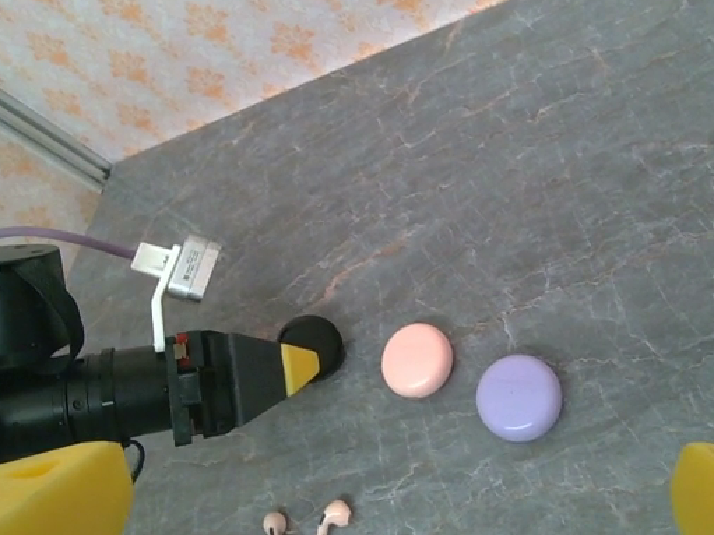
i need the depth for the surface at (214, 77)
The surface at (214, 77) sits about 68.4 cm away.
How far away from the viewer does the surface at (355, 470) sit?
I'd estimate 36.3 cm.
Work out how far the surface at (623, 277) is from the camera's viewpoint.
About 31.7 cm.
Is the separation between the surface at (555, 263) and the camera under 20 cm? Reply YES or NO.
NO.
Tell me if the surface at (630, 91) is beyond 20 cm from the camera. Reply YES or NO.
YES.
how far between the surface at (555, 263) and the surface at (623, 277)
roughly 4.4 cm
